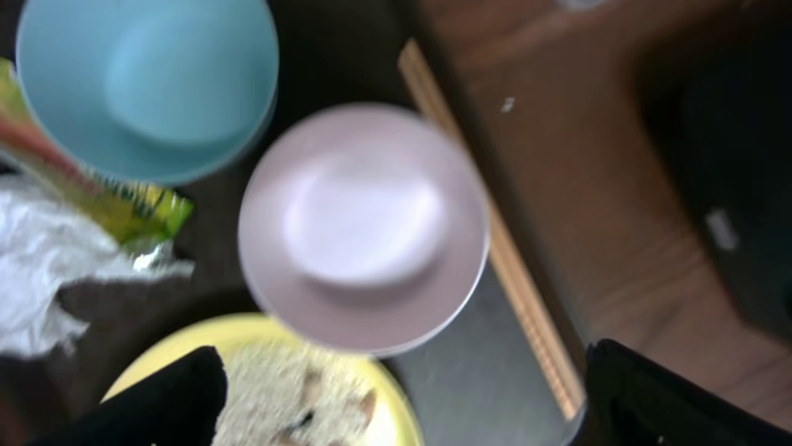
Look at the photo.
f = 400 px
- Which direction, right or left, would you tug the big yellow plate located at 227,332 to get it nearer the middle of the image?
- Right
- Does hugging the right side of the frame give less or more clearance from the light blue bowl located at 146,73 than hugging the left side?
- More
